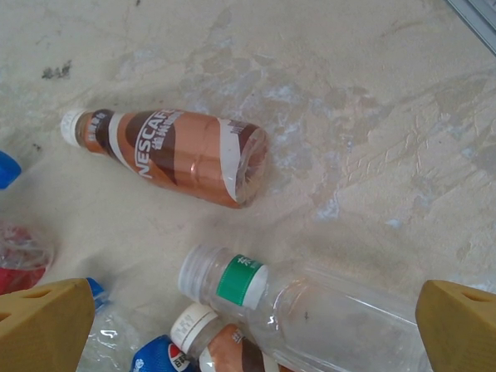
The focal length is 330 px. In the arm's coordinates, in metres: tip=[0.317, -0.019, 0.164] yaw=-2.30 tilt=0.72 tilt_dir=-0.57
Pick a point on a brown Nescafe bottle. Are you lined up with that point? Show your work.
Brown Nescafe bottle: at (208, 158)
Spot straight below the gripper: (279, 275)
Gap right in the picture: about -0.040 m
Gap up in the picture: about 0.069 m
Picture right, in the arm's axes = (cos(yaw), sin(yaw)) = (cos(-2.30), sin(-2.30)) = (-0.666, -0.746)
Picture up, in the arm's axes = (-sin(yaw), cos(yaw)) = (0.746, -0.666)
Move = gap right * picture right + gap up * picture up = -0.040 * (-0.666, -0.746) + 0.069 * (0.746, -0.666) = (0.078, -0.016) m
Goal = tip + move = (0.317, -0.019) + (0.078, -0.016) = (0.395, -0.035) m
Distance to move = sqrt(0.078^2 + (-0.016)^2) = 0.080 m
Lined up (within 0.02 m)? 0.080 >= 0.02, so no
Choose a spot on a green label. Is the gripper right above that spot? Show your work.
Green label: at (236, 278)
Spot straight below the gripper: (279, 275)
Gap right in the picture: about -0.026 m
Gap up in the picture: about -0.002 m
Picture right, in the arm's axes = (cos(yaw), sin(yaw)) = (cos(-2.30), sin(-2.30)) = (-0.666, -0.746)
Picture up, in the arm's axes = (-sin(yaw), cos(yaw)) = (0.746, -0.666)
Move = gap right * picture right + gap up * picture up = -0.026 * (-0.666, -0.746) + (-0.002) * (0.746, -0.666) = (0.016, 0.021) m
Goal = tip + move = (0.317, -0.019) + (0.016, 0.021) = (0.333, 0.002) m
Distance to move = sqrt(0.016^2 + 0.021^2) = 0.026 m
Lined up (within 0.02 m)? 0.026 >= 0.02, so no
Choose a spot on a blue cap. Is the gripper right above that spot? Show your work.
Blue cap: at (3, 170)
Spot straight below the gripper: (279, 275)
Gap right in the picture: about -0.213 m
Gap up in the picture: about 0.075 m
Picture right, in the arm's axes = (cos(yaw), sin(yaw)) = (cos(-2.30), sin(-2.30)) = (-0.666, -0.746)
Picture up, in the arm's axes = (-sin(yaw), cos(yaw)) = (0.746, -0.666)
Move = gap right * picture right + gap up * picture up = -0.213 * (-0.666, -0.746) + 0.075 * (0.746, -0.666) = (0.198, 0.109) m
Goal = tip + move = (0.317, -0.019) + (0.198, 0.109) = (0.515, 0.090) m
Distance to move = sqrt(0.198^2 + 0.109^2) = 0.226 m
Lined up (within 0.02 m)? 0.226 >= 0.02, so no
